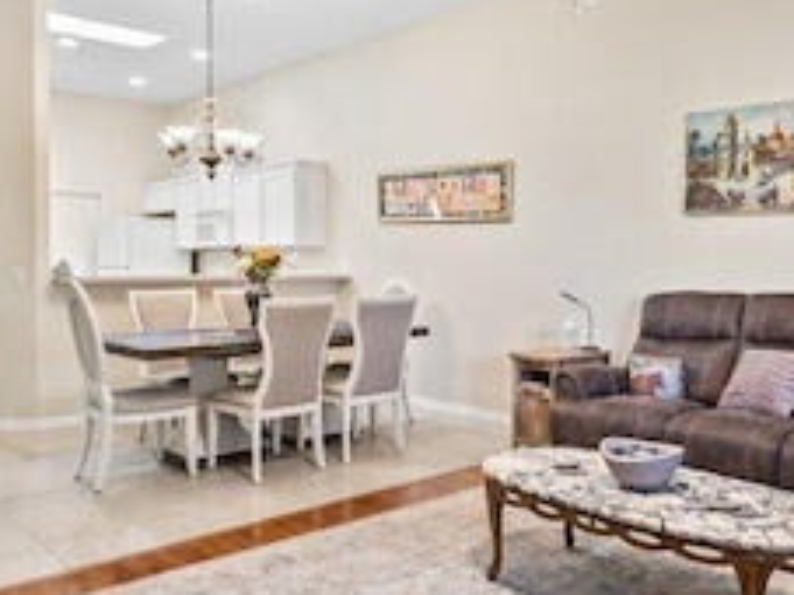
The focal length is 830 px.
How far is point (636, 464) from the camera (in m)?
2.795
